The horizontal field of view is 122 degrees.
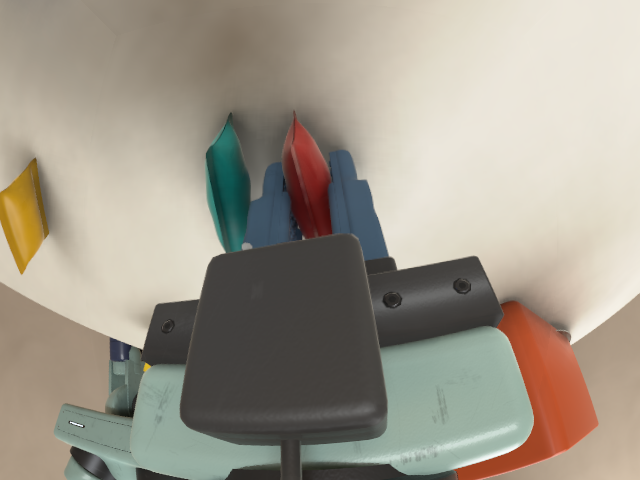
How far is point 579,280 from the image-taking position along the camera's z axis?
253 mm

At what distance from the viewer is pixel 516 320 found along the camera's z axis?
0.236 meters

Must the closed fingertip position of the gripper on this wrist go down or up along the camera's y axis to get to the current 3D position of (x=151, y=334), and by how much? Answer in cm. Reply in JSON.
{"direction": "down", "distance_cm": 5.9}

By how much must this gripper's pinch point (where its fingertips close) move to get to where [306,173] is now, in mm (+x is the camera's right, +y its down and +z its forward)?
(-1, 7, -43)

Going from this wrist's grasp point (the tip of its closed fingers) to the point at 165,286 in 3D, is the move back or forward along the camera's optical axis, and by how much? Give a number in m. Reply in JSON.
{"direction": "forward", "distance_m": 0.062}

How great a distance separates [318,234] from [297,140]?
0.042 m

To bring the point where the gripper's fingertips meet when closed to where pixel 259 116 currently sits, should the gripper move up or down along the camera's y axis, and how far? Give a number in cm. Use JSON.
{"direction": "up", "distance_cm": 2.6}

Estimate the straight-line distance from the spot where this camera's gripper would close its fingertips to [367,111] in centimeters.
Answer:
4.5

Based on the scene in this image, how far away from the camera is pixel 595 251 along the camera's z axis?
0.719 ft

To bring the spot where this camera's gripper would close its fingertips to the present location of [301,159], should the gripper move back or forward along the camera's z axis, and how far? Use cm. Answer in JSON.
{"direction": "back", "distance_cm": 4.7}

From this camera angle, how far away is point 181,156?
143 millimetres

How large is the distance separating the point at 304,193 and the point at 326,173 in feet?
0.062

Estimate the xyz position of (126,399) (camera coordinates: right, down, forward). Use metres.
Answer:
(-0.481, 0.397, 0.569)

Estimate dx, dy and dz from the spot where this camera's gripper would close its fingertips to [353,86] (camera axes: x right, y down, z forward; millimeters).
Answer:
(19, -38, -31)

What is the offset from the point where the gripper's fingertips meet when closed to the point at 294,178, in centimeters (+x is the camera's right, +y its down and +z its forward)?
(-0.6, 0.8, -4.1)

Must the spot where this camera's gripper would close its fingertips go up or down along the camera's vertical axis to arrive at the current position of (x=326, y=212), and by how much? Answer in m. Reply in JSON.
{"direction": "down", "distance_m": 0.020}

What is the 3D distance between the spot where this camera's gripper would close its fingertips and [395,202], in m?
0.052

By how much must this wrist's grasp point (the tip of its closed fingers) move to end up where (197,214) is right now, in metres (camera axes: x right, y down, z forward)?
(-0.070, 0.017, 0.016)

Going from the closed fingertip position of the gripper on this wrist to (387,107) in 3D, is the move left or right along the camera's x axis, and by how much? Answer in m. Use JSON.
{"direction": "right", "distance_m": 0.036}

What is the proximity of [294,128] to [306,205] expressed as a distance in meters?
0.040
